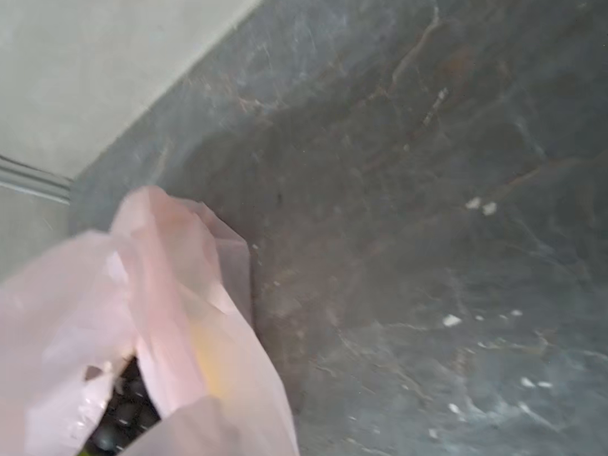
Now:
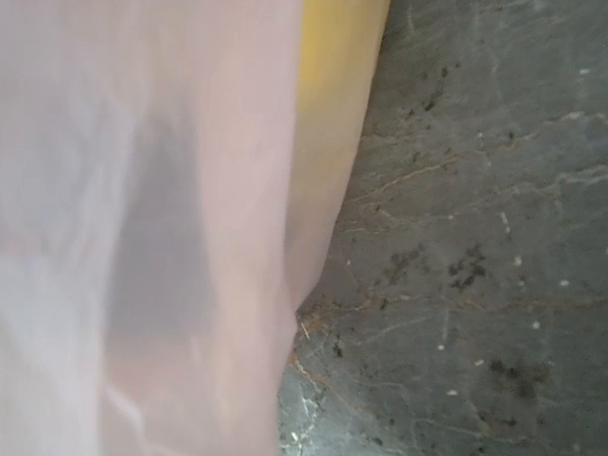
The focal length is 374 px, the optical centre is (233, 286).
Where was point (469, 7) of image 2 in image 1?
[308, 360]
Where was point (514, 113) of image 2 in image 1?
[331, 428]
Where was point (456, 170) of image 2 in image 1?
[312, 452]
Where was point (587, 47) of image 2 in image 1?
[352, 404]
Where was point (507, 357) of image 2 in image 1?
out of view
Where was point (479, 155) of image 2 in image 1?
[321, 447]
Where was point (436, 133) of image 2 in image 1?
[302, 427]
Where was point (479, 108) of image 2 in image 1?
[318, 420]
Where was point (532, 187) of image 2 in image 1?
out of view
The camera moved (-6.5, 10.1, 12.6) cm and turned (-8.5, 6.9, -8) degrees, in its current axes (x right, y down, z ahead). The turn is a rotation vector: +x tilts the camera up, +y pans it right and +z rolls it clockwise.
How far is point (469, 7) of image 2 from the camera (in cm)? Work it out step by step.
Match in image 1: (308, 360)
Lens distortion: small, but non-square pixels can throw off triangulation
Depth ≈ 12.6 cm
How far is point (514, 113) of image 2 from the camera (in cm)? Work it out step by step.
Match in image 1: (331, 428)
Lens distortion: small, but non-square pixels can throw off triangulation
Depth ≈ 11.5 cm
